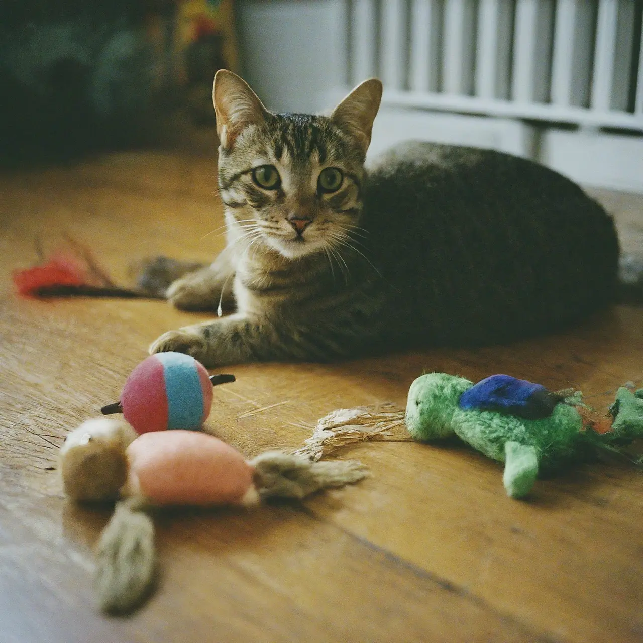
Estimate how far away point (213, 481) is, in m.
0.450
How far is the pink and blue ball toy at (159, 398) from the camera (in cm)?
49.8
